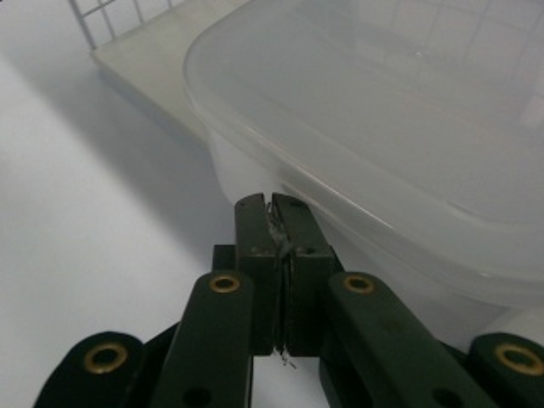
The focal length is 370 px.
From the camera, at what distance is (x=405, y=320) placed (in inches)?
2.52

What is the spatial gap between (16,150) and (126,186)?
0.08 metres

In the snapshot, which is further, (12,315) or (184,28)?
(184,28)

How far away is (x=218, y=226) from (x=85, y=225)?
0.07 metres

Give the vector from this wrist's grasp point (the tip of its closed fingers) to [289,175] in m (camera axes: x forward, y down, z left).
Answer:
(-0.001, -0.015, -0.007)

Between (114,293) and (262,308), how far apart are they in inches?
4.08

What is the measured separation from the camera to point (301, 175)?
106mm

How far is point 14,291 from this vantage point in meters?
0.16

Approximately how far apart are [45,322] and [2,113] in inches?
6.19

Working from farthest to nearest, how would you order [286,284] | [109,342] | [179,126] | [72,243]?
[179,126]
[72,243]
[286,284]
[109,342]

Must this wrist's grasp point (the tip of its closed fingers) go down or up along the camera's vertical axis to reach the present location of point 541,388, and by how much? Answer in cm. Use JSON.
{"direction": "down", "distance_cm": 1.9}

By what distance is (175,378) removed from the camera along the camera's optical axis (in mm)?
49

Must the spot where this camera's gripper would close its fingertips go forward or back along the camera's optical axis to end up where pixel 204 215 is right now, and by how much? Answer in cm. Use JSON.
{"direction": "forward", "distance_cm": 6.5}

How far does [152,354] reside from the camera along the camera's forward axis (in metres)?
0.06

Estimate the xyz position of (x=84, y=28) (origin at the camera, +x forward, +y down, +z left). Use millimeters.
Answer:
(231, -116, 123)

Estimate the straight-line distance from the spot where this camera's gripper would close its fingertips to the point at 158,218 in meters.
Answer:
0.08

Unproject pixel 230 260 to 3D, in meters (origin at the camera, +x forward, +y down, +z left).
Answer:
(0.086, 0.013, 0.010)

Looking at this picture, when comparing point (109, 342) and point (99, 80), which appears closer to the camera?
point (109, 342)

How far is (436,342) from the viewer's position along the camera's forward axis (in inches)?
2.31

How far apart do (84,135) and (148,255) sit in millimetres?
98

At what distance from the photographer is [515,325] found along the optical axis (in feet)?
0.43

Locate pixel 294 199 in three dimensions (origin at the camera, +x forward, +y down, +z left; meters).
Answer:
(0.111, -0.001, -0.006)

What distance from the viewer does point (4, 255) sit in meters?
0.17

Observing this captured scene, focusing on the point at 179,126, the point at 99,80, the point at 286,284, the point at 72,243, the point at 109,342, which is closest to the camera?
the point at 109,342

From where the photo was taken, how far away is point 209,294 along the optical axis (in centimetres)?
6.8

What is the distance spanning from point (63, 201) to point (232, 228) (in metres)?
0.09

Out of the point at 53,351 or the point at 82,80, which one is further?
the point at 82,80
